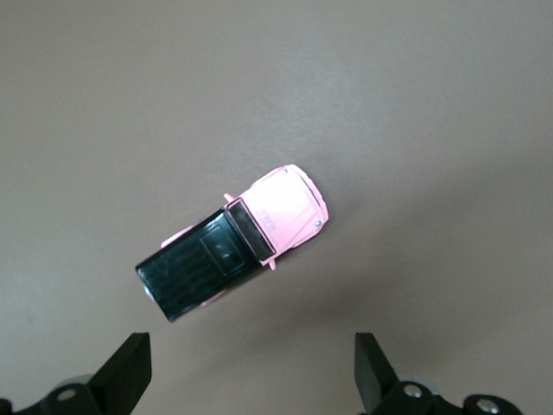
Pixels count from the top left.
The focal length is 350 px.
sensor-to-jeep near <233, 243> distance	21.1 centimetres
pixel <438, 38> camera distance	22.7 centimetres
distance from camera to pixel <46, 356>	28.3 centimetres
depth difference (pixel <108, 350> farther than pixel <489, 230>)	4.3 centimetres
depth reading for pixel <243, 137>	24.9 centimetres
